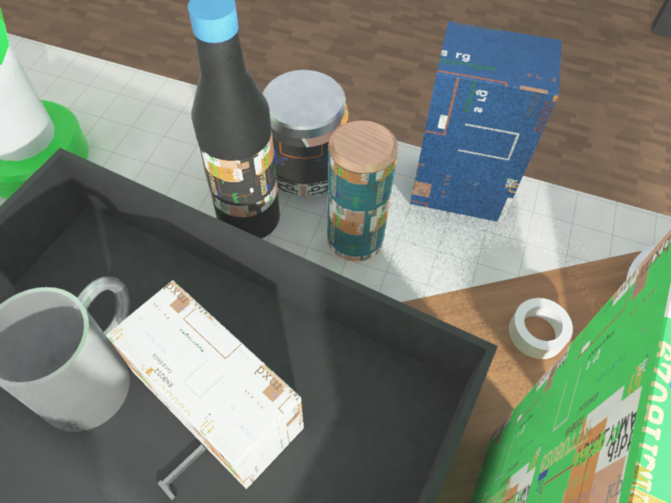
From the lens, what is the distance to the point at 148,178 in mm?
602

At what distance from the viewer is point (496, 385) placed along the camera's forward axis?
49.4 cm

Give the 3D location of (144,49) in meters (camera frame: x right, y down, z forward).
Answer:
(-0.557, -0.589, 1.757)

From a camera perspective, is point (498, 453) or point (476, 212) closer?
point (498, 453)

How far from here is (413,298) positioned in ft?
1.756

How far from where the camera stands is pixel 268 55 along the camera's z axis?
175.3 cm

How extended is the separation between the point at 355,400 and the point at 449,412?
0.075 metres

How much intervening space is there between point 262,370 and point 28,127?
32.7 cm

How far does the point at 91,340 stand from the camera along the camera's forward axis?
0.405 m

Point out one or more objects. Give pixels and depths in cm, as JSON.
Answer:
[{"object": "mug", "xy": [50, 342], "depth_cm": 46.9}, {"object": "box", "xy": [210, 381], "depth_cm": 40.9}]

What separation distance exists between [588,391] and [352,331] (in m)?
0.277

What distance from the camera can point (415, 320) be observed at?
447 millimetres

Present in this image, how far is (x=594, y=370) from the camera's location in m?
0.256

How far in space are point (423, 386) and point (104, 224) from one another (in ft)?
1.081

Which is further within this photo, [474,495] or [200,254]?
[200,254]

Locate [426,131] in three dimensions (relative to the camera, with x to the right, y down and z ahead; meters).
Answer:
(0.076, -0.101, 0.503)

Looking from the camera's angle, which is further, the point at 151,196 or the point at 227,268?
the point at 227,268

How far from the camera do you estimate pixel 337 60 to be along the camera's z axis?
5.733 ft
